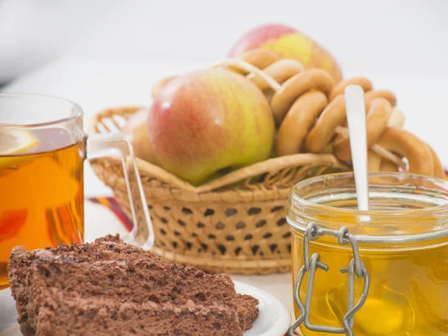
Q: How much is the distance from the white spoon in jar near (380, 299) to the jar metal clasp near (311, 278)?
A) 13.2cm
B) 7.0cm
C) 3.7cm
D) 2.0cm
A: C) 3.7cm
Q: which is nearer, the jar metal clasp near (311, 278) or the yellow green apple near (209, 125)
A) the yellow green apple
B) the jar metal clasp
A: B) the jar metal clasp
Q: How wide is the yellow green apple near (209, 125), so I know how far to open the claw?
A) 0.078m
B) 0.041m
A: A) 0.078m
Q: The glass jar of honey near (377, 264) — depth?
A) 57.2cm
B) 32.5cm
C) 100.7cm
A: A) 57.2cm
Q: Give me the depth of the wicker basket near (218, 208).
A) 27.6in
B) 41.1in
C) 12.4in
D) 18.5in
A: A) 27.6in
